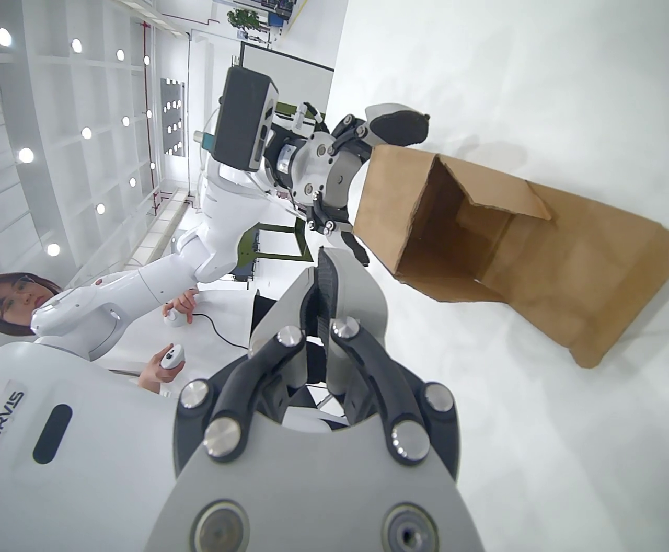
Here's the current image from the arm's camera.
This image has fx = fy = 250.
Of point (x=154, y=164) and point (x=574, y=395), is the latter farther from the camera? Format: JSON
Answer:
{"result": false}
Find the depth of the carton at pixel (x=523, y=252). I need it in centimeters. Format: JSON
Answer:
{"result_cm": 16}
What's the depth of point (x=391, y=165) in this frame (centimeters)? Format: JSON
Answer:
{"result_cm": 17}
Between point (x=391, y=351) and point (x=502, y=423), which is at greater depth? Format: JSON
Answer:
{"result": "point (x=391, y=351)"}
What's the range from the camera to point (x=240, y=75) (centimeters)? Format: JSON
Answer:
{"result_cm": 16}
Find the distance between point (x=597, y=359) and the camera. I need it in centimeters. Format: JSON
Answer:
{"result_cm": 12}
